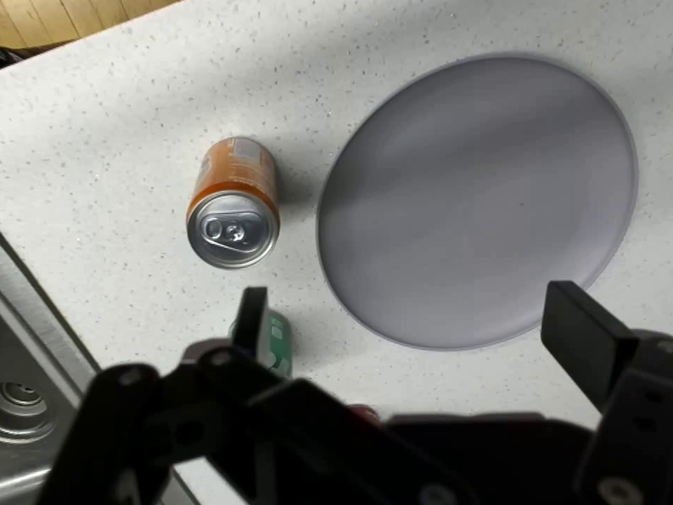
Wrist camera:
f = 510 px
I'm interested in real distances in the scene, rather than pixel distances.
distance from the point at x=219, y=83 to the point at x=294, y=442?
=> About 12.7 in.
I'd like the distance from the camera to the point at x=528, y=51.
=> About 14.9 in.
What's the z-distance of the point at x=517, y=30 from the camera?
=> About 14.6 in.
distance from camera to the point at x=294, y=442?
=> About 3.4 in.
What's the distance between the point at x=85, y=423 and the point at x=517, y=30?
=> About 15.0 in.
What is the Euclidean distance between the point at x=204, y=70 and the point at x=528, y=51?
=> About 9.2 in.
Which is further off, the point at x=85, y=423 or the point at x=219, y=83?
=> The point at x=219, y=83.
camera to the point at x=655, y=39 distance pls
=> About 15.3 in.
